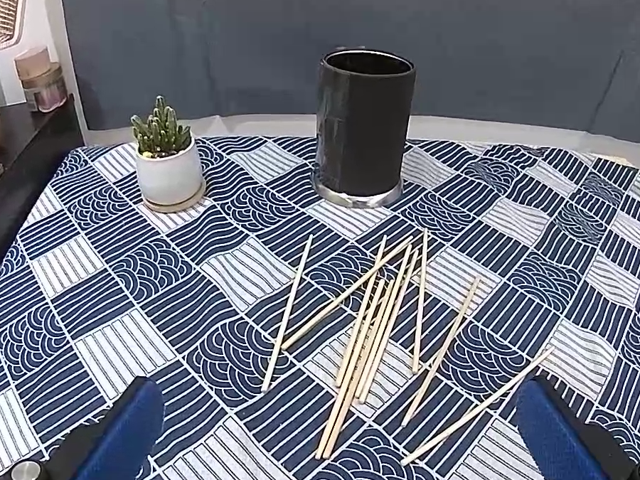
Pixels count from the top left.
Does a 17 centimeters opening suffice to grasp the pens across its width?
This photo doesn't show any pens.
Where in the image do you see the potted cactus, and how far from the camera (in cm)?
x=166, y=161, 44 centimeters
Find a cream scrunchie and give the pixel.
I don't see a cream scrunchie.
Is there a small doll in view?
no
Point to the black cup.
x=365, y=129
